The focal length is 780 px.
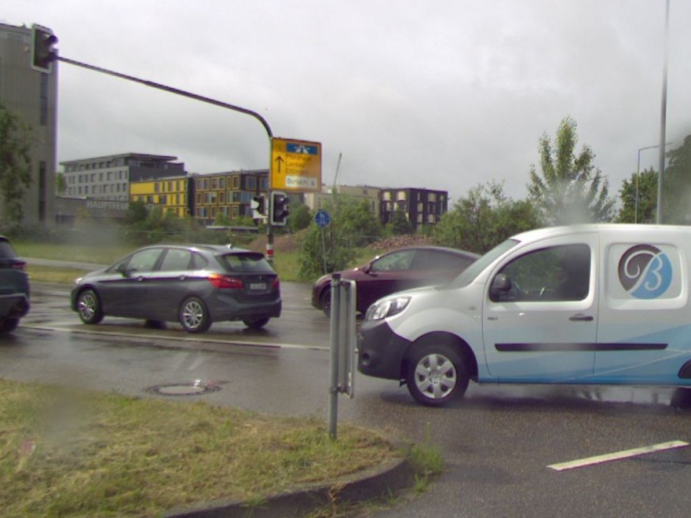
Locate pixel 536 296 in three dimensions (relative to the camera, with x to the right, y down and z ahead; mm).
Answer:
(1857, 345, 7372)

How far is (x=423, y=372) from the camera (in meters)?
7.57

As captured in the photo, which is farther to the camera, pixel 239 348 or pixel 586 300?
pixel 239 348

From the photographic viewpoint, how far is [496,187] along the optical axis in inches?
1154

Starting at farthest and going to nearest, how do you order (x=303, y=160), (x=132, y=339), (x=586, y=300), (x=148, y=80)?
(x=303, y=160), (x=148, y=80), (x=132, y=339), (x=586, y=300)

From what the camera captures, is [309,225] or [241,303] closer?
[241,303]

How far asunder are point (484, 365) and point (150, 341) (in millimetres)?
6994

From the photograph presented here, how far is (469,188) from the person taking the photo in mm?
28813

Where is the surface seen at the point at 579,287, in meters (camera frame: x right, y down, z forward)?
(2.32, 0.28, 7.51)

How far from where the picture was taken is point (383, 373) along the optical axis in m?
7.57

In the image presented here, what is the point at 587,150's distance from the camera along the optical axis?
28.3 meters

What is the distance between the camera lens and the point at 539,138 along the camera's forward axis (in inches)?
1140

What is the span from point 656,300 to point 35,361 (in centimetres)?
765

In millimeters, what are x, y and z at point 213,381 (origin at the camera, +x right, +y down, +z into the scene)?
(-1412, 1286, 8892)

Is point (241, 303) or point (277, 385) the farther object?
point (241, 303)

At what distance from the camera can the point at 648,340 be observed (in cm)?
723

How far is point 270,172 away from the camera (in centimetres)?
2300

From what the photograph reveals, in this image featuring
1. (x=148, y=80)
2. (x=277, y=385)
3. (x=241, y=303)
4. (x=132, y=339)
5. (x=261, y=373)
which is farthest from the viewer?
(x=148, y=80)

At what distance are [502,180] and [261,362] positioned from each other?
2056 centimetres

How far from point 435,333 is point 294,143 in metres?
16.6

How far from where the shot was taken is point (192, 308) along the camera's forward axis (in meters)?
14.3

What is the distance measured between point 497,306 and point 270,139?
16.4 meters

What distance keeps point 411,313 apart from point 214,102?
16005mm
